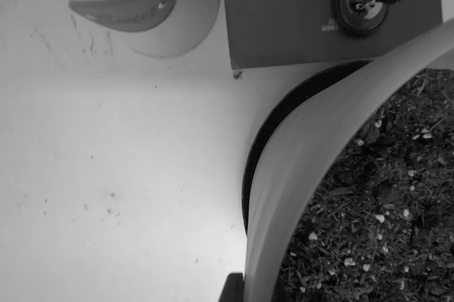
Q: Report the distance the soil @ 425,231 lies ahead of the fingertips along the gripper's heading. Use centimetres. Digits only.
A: 3.7
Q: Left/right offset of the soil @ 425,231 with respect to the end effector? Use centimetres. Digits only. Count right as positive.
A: +9.1
